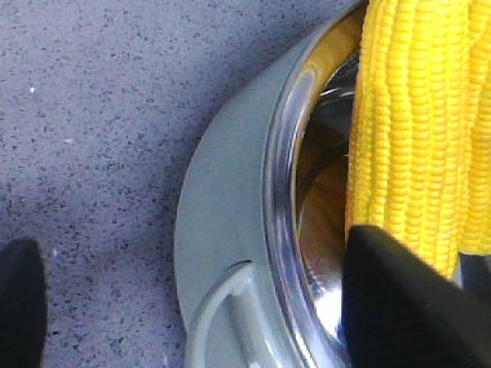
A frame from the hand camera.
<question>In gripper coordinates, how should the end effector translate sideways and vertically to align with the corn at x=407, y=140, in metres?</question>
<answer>Right 0.093 m and down 0.037 m</answer>
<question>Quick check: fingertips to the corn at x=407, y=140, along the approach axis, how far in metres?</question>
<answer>0.142 m</answer>
